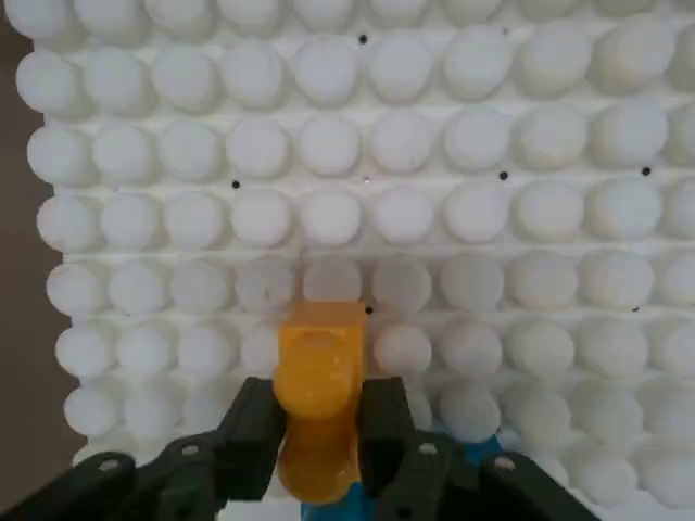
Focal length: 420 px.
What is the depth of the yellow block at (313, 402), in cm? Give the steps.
Real size ≈ 2.5 cm
Endpoints: (278, 402), (358, 402)
Size in pixels = 358 − 278 = 80 px
Distance = focal length × real size ÷ size in pixels = 420 × 2.5 ÷ 80 = 13.1 cm
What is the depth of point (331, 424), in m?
0.126
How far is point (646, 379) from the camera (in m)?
0.193
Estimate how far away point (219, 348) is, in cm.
20.1
